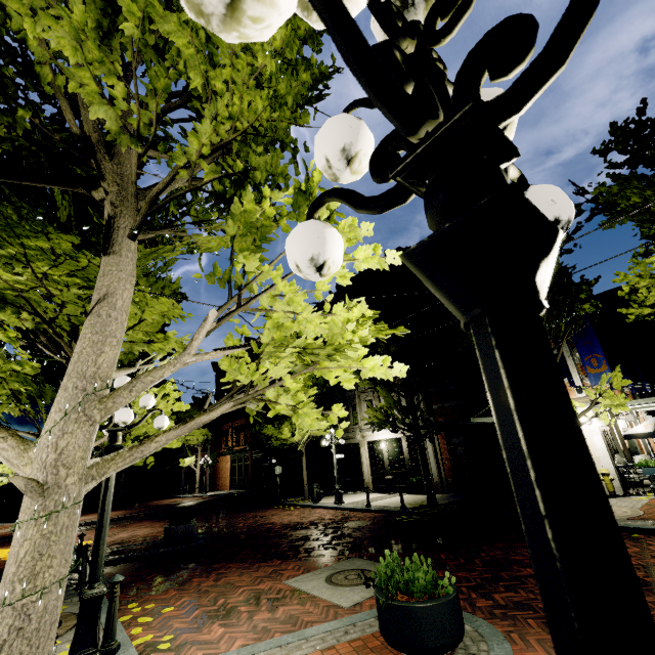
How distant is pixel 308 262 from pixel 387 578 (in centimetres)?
478

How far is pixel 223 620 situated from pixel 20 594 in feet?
16.2

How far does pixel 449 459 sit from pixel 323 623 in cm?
1396

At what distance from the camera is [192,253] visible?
470 centimetres

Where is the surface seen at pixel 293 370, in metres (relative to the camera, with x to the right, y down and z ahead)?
(-0.40, 0.50, 3.80)

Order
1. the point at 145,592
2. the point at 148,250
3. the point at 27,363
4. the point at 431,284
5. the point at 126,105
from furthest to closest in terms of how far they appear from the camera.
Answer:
1. the point at 145,592
2. the point at 148,250
3. the point at 27,363
4. the point at 126,105
5. the point at 431,284

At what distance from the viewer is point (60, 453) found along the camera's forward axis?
6.77 ft

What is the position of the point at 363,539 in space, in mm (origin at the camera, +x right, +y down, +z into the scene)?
(1071, 6261, 9656)

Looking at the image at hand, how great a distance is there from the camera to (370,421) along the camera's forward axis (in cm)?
1457

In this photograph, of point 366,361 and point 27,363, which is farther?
point 27,363

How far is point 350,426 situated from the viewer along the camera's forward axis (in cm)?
2288

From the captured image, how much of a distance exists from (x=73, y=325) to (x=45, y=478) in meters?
1.38

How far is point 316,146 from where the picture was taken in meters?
1.27

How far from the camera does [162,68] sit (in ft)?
8.32

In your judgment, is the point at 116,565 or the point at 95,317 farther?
the point at 116,565

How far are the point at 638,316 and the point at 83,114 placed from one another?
12.8m

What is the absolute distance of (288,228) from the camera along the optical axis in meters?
2.53

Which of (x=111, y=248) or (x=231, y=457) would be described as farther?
(x=231, y=457)

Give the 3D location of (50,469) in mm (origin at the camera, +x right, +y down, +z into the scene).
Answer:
(-1704, 872, 2016)

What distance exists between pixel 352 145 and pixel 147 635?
24.1 ft

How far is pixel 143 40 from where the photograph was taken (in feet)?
9.83

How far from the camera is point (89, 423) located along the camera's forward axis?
222cm

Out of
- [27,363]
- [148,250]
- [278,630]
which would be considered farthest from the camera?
[278,630]
